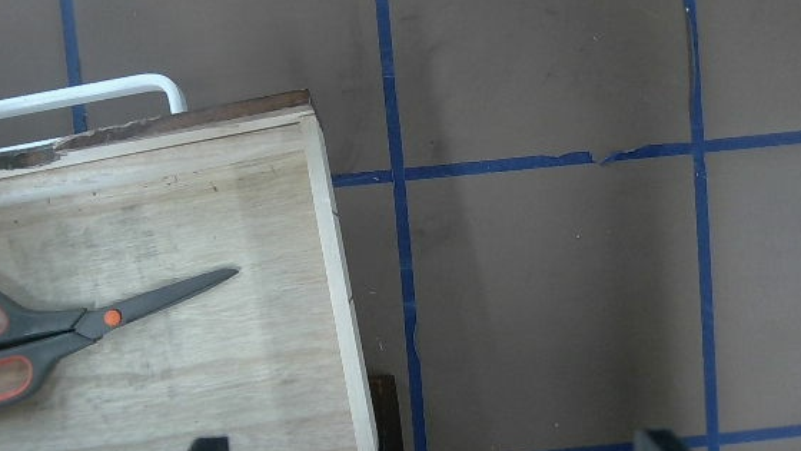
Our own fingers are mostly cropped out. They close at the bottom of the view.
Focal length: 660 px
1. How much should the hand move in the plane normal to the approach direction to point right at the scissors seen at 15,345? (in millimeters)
The gripper should go 236mm left and 51mm down.
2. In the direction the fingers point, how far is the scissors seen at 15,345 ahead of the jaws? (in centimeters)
That'd be 24.2cm.
